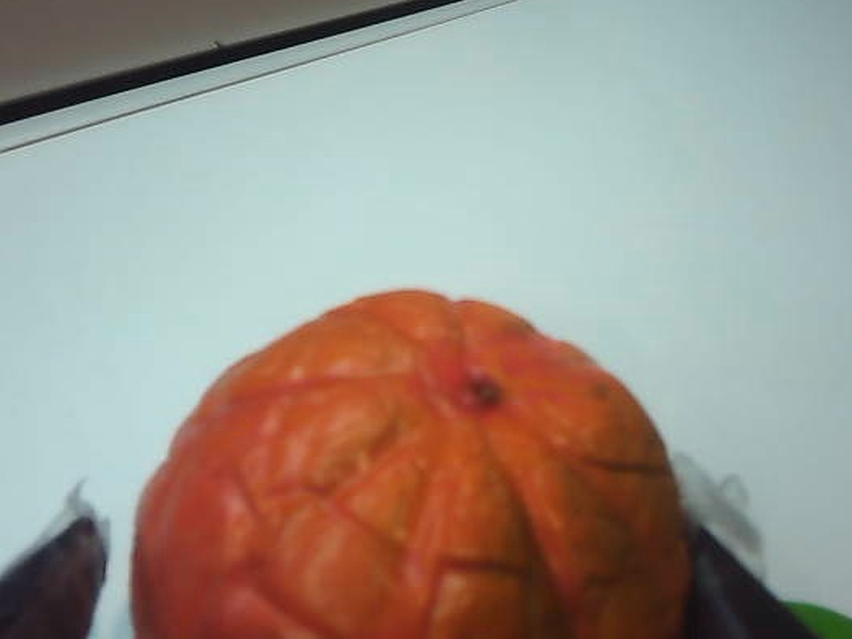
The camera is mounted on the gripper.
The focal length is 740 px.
Determine, in the wrist camera frame, whether the TCP must shift up or down to point straight at the fruit @ 420,469.
up
